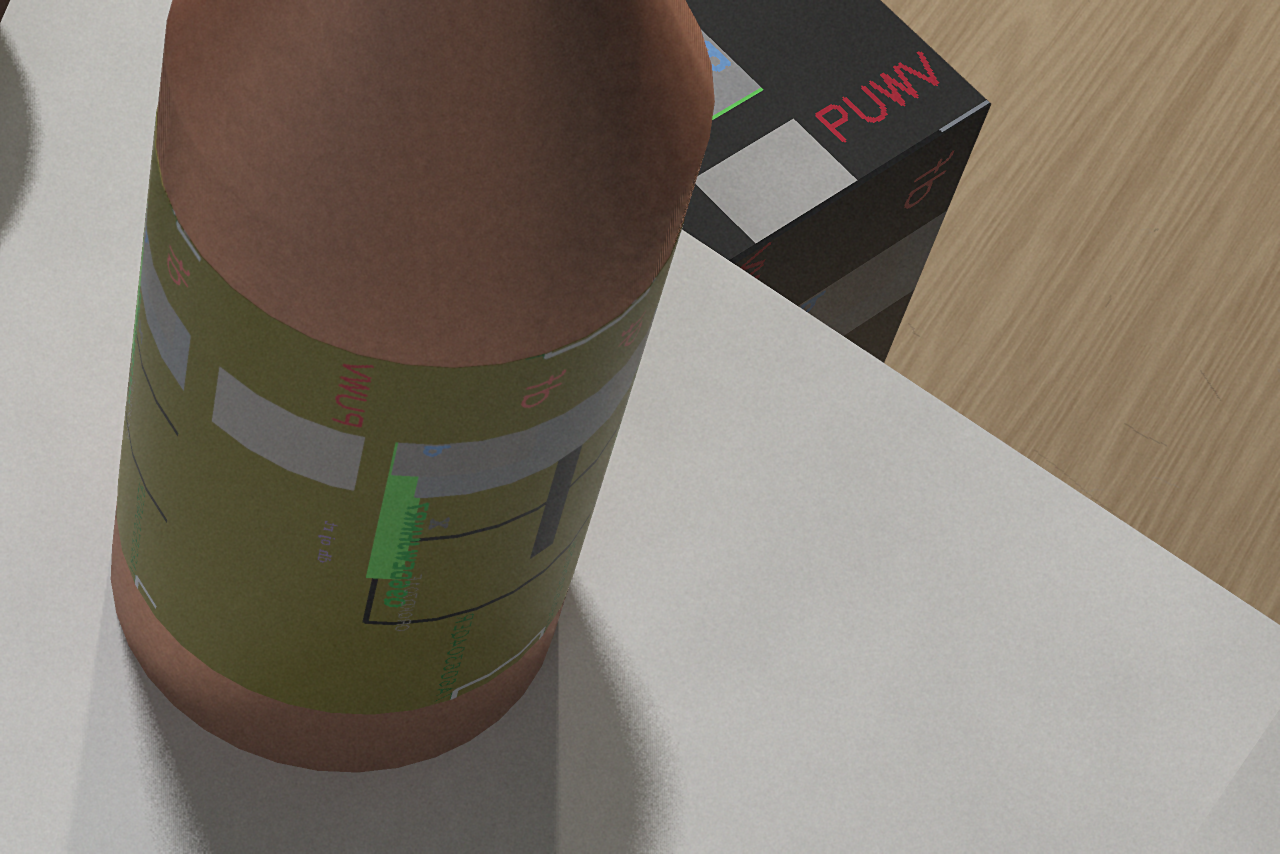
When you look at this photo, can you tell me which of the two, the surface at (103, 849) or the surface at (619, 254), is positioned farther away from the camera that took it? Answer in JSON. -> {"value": "surface at (103, 849)"}
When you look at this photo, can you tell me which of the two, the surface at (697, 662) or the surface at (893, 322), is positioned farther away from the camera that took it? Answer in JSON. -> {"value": "surface at (893, 322)"}
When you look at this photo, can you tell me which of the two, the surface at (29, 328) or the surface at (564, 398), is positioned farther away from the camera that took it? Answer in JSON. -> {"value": "surface at (29, 328)"}
